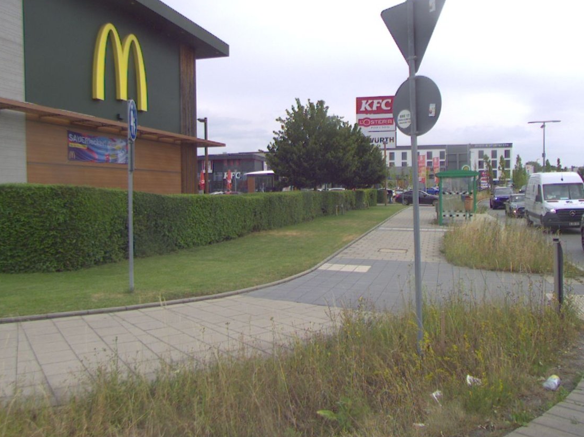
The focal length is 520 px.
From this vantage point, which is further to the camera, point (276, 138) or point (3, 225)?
point (276, 138)

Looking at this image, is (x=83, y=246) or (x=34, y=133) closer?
(x=83, y=246)

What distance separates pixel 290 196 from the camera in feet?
73.9

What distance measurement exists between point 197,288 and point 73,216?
3773mm

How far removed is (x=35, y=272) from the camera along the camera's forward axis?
10.1 m

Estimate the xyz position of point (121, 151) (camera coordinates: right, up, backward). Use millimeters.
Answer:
(-6912, 2600, -21029)

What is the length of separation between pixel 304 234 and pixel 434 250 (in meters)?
5.22

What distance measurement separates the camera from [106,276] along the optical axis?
9.79m

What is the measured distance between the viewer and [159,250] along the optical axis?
1325 cm

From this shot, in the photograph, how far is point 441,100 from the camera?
5.12m

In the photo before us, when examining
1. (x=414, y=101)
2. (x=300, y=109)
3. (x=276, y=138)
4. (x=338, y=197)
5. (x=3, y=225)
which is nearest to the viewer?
(x=414, y=101)

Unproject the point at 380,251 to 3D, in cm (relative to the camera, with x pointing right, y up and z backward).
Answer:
(234, -86, -1411)

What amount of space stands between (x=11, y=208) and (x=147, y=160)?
13211 millimetres

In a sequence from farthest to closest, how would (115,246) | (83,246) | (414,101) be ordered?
(115,246)
(83,246)
(414,101)

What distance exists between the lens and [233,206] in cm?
1694

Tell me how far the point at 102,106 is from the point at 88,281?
12763mm

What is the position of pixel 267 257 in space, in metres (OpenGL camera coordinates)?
(-0.60, -0.90, -12.73)

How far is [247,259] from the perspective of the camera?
12160mm

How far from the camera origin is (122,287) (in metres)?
8.49

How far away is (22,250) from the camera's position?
33.3 ft

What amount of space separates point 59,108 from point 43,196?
23.8ft

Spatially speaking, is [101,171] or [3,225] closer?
[3,225]

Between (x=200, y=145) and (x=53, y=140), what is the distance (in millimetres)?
11833
